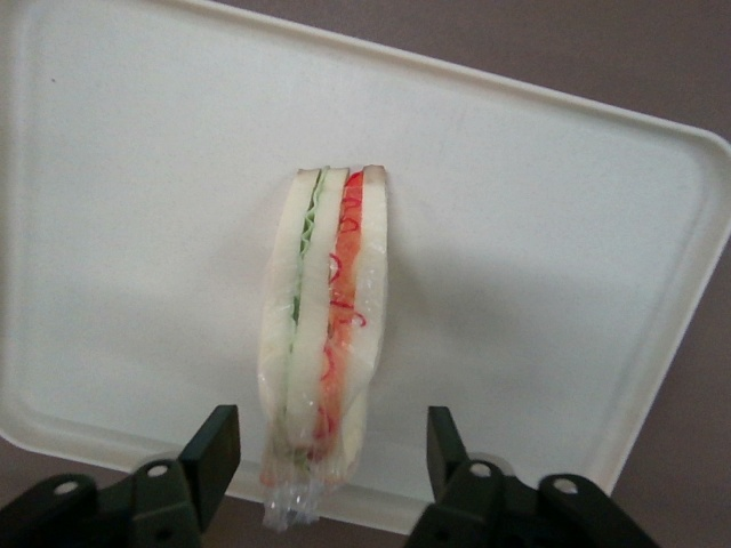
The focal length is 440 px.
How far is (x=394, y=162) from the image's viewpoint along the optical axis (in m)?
0.231

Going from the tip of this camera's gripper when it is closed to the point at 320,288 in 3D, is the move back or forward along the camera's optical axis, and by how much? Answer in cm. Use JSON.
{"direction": "forward", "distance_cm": 2.7}

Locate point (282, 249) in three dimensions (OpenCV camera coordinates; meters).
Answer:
(-0.040, -0.014, 0.204)

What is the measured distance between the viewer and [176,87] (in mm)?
225

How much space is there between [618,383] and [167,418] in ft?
0.893

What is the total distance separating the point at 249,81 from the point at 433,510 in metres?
0.212

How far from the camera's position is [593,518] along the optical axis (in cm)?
9.2

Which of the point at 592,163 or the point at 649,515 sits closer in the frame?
the point at 592,163

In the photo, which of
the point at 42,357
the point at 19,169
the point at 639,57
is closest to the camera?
the point at 639,57

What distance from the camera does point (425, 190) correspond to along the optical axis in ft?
0.765

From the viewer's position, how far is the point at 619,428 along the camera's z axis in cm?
26.4

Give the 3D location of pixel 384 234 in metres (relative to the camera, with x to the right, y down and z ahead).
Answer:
(0.007, -0.021, 0.205)

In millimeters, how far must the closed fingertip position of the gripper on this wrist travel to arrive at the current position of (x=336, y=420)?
15

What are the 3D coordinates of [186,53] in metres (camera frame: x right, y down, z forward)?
(-0.091, -0.114, 0.220)

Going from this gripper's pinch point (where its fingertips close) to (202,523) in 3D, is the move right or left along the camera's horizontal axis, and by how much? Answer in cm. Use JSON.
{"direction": "left", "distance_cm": 3.4}

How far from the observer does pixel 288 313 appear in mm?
186

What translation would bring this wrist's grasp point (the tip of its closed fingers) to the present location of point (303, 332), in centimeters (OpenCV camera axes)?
(-1.5, -3.1, 1.8)

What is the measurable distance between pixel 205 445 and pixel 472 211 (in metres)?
0.172

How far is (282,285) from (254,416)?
4.60 inches

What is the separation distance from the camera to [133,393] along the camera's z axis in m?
0.269

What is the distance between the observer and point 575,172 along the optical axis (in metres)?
0.229

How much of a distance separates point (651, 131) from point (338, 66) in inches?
6.36

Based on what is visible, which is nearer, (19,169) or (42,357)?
(19,169)

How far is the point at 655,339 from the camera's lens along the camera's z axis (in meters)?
0.250

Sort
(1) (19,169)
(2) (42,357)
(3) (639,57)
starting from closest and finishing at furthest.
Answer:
(3) (639,57) → (1) (19,169) → (2) (42,357)

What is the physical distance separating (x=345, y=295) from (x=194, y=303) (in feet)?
0.363

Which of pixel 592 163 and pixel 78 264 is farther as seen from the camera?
pixel 78 264
